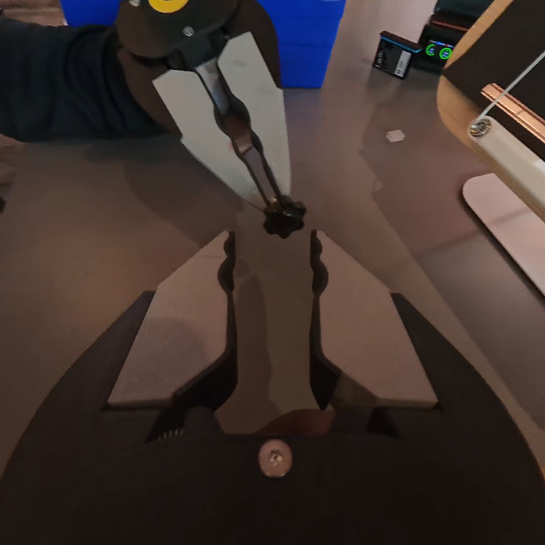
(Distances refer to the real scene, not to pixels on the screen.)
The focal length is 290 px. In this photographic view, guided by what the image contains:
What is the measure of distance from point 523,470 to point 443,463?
1.4cm

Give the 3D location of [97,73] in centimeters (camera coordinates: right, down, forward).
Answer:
(-16.2, -18.6, 26.0)

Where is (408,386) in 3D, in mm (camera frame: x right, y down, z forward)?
(31, 25, 67)

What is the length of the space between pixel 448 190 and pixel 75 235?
34.9cm

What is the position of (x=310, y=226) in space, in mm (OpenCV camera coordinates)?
(34, -43, 257)

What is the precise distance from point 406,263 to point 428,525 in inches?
8.75

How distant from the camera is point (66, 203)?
26.2 cm

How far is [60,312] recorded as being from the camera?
214 millimetres

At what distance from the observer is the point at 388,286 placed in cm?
23.2

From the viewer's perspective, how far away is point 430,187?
0.284 meters

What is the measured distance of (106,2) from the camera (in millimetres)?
265

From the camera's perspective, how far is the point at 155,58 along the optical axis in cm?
16.2

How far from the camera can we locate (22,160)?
0.286 m

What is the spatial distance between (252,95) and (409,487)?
17.3 centimetres

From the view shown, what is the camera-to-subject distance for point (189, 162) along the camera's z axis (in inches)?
11.50

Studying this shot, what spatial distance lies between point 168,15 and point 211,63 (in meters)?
0.032

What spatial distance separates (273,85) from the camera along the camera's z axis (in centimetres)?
15.4
